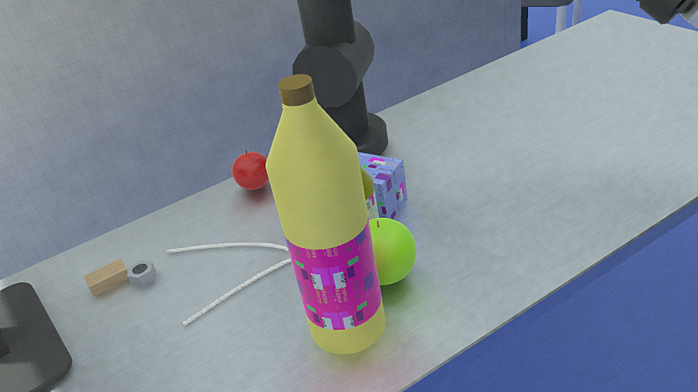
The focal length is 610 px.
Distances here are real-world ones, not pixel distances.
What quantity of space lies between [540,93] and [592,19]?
34.9cm

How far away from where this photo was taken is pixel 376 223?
0.735 m

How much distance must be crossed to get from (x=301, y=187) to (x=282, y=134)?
50 millimetres

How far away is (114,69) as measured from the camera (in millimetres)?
1109

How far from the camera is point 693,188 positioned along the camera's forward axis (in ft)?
2.682

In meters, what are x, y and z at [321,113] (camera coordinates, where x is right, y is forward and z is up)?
(-0.025, 0.547, 0.073)

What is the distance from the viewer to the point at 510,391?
1.300 m

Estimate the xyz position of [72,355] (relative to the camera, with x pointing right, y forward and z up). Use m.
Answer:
(-0.334, 0.740, -0.192)

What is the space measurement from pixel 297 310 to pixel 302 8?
42.6cm

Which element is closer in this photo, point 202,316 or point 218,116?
point 202,316

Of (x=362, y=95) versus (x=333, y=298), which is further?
(x=362, y=95)

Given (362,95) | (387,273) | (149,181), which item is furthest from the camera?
(149,181)

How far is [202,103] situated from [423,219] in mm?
591

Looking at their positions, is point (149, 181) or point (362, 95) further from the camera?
point (149, 181)

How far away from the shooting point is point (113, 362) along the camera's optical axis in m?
0.721

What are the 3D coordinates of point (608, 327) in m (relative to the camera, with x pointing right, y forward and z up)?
(0.591, 1.395, -0.301)

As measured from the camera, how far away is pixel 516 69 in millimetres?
1175

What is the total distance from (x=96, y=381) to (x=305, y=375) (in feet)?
0.806

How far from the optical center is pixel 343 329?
2.150 feet

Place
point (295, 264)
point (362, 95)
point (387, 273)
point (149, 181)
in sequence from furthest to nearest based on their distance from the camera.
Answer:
point (149, 181), point (362, 95), point (387, 273), point (295, 264)

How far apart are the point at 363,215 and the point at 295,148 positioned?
0.345 ft

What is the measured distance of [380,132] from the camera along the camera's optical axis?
0.990m

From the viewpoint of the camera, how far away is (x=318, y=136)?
1.776 ft
